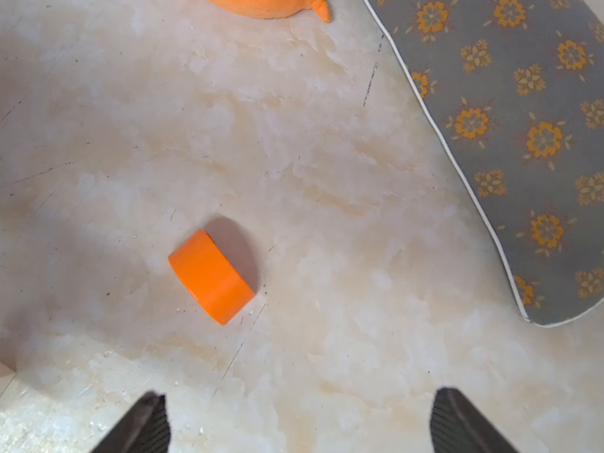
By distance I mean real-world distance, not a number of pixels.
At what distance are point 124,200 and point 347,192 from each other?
0.179m

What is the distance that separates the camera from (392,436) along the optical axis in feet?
0.972

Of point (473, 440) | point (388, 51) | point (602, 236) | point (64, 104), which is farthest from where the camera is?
point (388, 51)

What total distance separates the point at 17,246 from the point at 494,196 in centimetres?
36.6

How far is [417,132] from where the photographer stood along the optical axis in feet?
1.121

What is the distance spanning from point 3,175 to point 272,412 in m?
0.270

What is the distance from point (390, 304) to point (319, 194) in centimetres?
9.8

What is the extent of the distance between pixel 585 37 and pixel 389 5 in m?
0.152

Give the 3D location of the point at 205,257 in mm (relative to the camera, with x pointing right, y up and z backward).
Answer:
(-66, -19, -272)

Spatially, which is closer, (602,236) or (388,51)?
(602,236)

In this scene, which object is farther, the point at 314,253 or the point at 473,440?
the point at 314,253

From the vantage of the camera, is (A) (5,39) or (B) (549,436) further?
(A) (5,39)

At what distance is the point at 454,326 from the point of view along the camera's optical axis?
0.314 meters

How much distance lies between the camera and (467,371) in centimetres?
30.9

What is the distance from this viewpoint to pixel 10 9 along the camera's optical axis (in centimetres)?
33.4

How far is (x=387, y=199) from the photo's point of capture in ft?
1.078

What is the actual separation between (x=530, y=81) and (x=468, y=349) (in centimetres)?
19.5

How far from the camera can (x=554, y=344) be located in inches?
12.49

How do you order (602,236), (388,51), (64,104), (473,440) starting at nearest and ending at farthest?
(473,440) < (602,236) < (64,104) < (388,51)

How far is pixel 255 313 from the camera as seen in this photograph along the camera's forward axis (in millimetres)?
304

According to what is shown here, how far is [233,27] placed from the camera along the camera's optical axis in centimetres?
34.7

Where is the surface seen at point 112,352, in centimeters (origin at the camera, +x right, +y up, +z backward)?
(-13.8, -8.5, -29.1)

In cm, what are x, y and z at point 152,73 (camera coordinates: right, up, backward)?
(-12.9, 12.5, -33.3)
